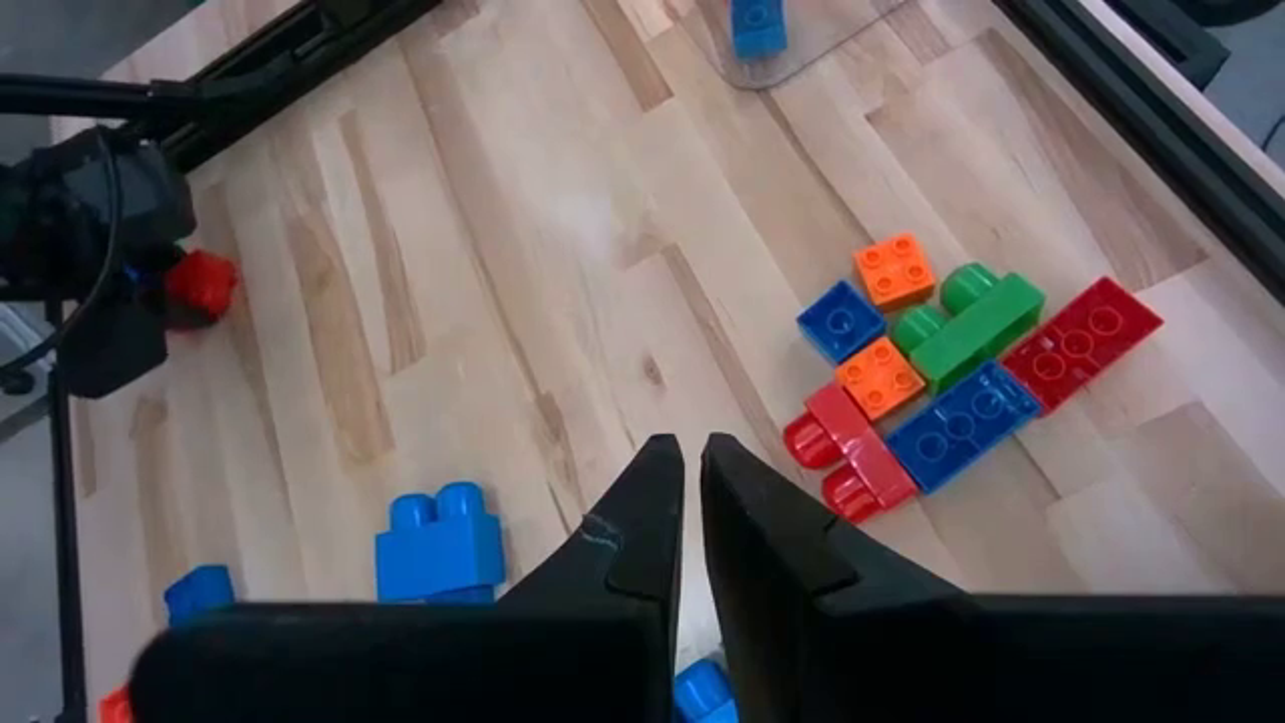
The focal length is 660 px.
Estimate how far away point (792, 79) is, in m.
0.406
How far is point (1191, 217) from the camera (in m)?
0.316
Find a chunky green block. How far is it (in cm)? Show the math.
Position in the image: (996, 304)
Edges: (913, 360), (1023, 277)
Size in pixels = sqrt((1023 - 913)^2 + (360 - 277)^2) = 138 px
True size ≈ 6.4 cm
Depth = focal length * true size / size in pixels = 660 * 6.4 / 138 = 30.6 cm
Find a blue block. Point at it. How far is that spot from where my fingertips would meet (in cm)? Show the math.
Where the fingertips would meet: at (703, 467), depth ≈ 10.9 cm
Blue block: at (988, 404), depth ≈ 30.2 cm
Ahead = object depth - fingertip depth = 30.2 - 10.9 = 19.3 cm
Right of the fingertips ≈ 15.2 cm
Down from the fingertips ≈ 0.4 cm
Straight-line distance = sqrt(ahead^2 + right^2 + down^2) = sqrt(19.3^2 + 15.2^2 + 0.4^2) = 24.6 cm
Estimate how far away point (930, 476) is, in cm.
30.1
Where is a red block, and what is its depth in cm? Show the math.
Position in the image: (1105, 322)
Edges: (1025, 385), (1134, 299)
Size in pixels = sqrt((1134 - 1025)^2 + (385 - 299)^2) = 139 px
True size ≈ 6.2 cm
Depth = focal length * true size / size in pixels = 660 * 6.2 / 139 = 29.4 cm
